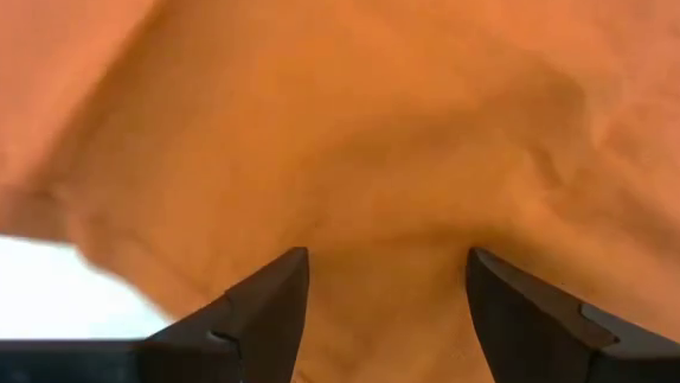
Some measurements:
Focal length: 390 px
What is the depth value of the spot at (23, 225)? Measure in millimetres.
128 millimetres
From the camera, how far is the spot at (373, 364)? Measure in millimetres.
115 millimetres
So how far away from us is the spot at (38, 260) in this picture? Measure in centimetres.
12.9 centimetres
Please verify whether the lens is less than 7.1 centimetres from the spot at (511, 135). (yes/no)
no
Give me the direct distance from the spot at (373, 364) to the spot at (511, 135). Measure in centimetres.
7.8 centimetres
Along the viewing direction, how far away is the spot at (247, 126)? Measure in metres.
0.118 metres
